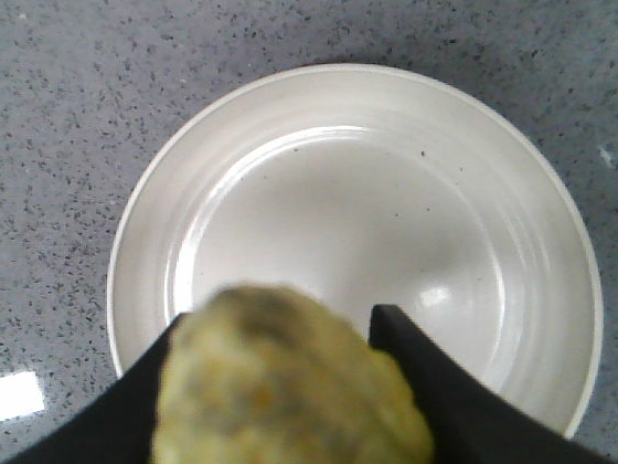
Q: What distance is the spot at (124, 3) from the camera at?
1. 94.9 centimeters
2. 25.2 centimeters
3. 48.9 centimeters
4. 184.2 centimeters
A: 2. 25.2 centimeters
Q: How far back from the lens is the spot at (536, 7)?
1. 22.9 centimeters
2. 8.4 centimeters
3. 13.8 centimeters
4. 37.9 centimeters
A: 1. 22.9 centimeters
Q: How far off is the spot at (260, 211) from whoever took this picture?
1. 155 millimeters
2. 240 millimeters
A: 2. 240 millimeters
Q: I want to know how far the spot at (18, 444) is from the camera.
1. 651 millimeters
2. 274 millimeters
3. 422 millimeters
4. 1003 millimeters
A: 2. 274 millimeters
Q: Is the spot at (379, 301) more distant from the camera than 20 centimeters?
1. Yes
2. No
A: 1. Yes
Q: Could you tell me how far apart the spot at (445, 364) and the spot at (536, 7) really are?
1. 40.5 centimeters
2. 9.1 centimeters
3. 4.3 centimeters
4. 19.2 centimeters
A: 4. 19.2 centimeters
